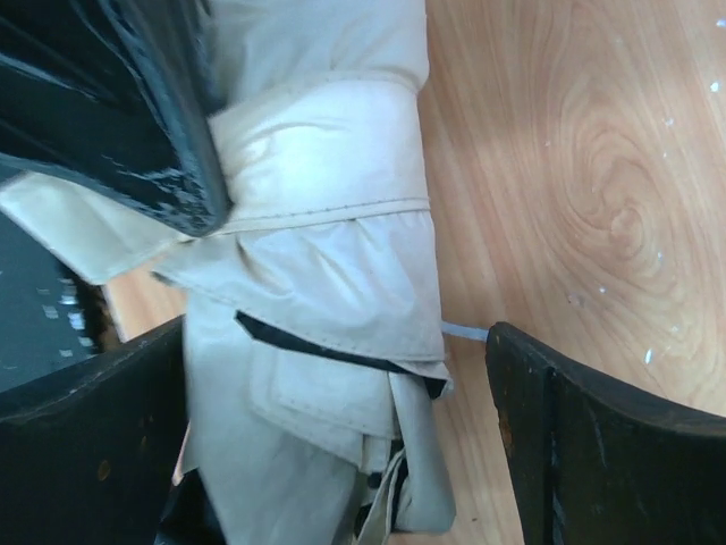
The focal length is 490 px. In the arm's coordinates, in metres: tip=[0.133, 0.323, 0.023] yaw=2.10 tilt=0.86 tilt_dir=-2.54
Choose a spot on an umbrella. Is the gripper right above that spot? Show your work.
Umbrella: at (319, 377)
Where the gripper would land: (343, 328)
Offset right in the image ≈ 0.002 m
Offset up in the image ≈ -0.002 m
Image right, in the arm's axes = (cos(yaw), sin(yaw)) = (cos(2.10), sin(2.10)) = (-0.505, 0.863)
Image up, in the arm's axes = (-sin(yaw), cos(yaw)) = (-0.863, -0.505)
Move = offset right × image right + offset up × image up = 0.002 × (-0.505, 0.863) + (-0.002) × (-0.863, -0.505) = (0.001, 0.003) m
New position = tip + move = (0.133, 0.323) + (0.001, 0.003) = (0.134, 0.326) m
Distance to move = √(0.001² + 0.003²) = 0.003 m
Lined up (within 0.02 m)? 0.003 < 0.02, so yes
